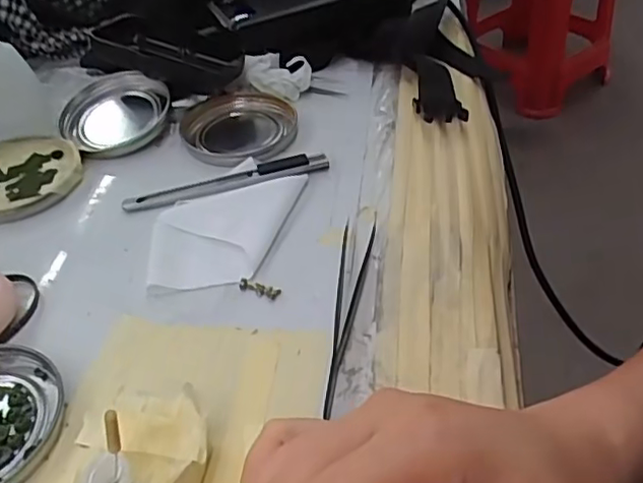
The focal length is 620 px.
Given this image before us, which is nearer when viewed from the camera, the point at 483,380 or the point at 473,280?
the point at 483,380

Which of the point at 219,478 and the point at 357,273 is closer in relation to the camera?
the point at 219,478

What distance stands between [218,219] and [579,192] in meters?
1.48

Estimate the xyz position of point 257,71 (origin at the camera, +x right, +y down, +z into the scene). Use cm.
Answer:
(-4.7, -12.4, 45.5)

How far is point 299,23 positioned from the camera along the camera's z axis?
0.47 m

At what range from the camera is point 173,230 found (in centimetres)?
35.5

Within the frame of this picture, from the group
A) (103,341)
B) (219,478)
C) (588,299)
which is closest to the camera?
(219,478)

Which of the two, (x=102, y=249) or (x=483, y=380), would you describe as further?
(x=102, y=249)

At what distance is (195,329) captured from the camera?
1.006ft

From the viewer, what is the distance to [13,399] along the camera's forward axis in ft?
0.93

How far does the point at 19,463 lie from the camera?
0.846 ft

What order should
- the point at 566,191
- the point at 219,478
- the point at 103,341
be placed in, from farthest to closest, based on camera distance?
the point at 566,191, the point at 103,341, the point at 219,478

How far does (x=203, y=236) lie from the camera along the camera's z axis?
1.149 ft

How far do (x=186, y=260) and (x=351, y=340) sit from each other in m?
0.10

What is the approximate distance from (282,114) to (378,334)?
0.678 feet

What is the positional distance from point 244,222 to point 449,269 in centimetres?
11.8

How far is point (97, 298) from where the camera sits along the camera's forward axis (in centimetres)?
32.8

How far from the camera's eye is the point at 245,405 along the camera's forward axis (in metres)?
0.27

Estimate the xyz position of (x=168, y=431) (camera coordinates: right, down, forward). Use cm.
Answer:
(-5.6, 6.9, 22.7)

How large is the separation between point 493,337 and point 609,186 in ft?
5.03

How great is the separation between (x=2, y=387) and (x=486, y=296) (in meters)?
0.23

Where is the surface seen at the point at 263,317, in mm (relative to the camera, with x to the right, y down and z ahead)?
(-29, 38, 309)

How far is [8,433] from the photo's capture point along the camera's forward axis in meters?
0.27
